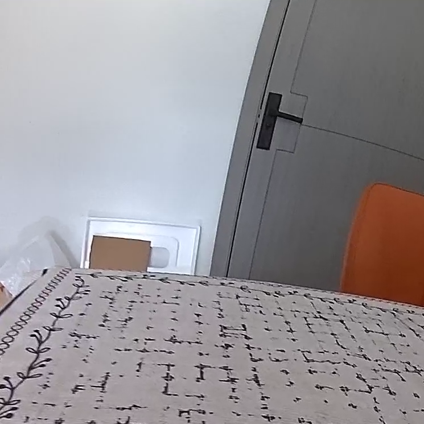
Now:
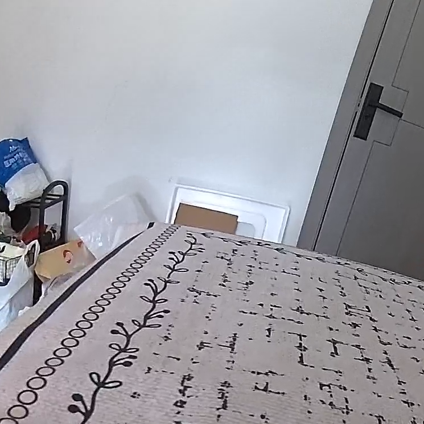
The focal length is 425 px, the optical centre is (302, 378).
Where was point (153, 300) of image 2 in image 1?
[37, 350]
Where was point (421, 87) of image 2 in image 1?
[320, 91]
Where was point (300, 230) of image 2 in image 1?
[212, 248]
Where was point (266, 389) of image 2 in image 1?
[127, 423]
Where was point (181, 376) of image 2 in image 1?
[54, 421]
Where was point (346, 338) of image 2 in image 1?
[215, 361]
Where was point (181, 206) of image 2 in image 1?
[95, 238]
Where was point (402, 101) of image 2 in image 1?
[302, 106]
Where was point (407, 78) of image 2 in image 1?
[305, 83]
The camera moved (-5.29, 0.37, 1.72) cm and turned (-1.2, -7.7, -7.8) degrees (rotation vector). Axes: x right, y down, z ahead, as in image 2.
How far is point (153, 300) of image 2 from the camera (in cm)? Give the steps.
Same point in image 1: (37, 350)
Lens distortion: too large to triangulate
Depth by eye ≈ 28.9 cm
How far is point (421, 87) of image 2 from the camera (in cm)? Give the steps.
Same point in image 1: (320, 91)
Lens distortion: too large to triangulate
Depth by eye ≈ 130.0 cm
